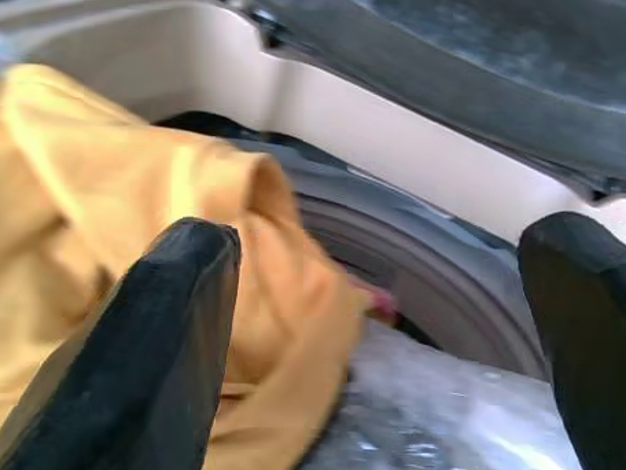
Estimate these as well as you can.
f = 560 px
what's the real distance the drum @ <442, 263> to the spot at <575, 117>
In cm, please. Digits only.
17.2
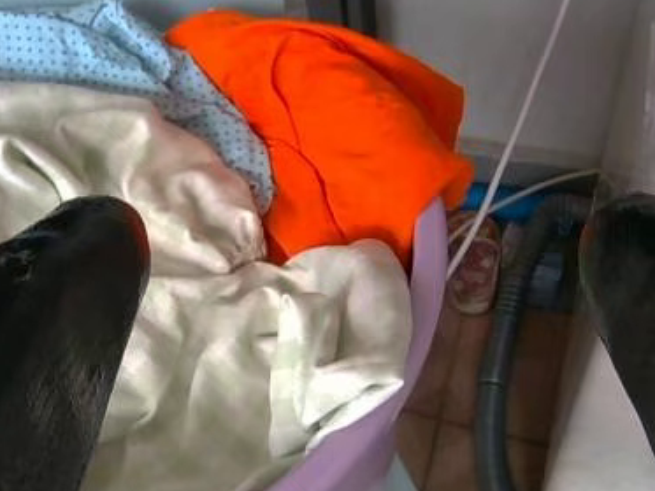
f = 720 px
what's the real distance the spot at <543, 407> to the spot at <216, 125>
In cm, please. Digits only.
63.3
